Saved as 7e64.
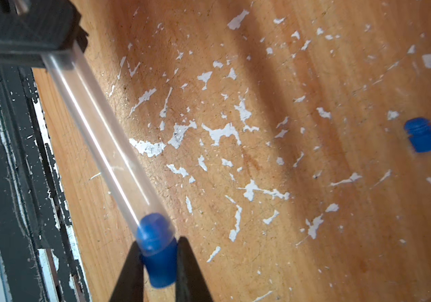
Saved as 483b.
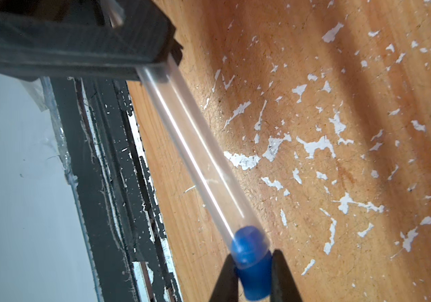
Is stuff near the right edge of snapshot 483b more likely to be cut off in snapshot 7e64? no
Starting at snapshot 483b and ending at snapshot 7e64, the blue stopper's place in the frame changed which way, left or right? left
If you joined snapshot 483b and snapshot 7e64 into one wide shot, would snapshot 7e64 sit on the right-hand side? yes
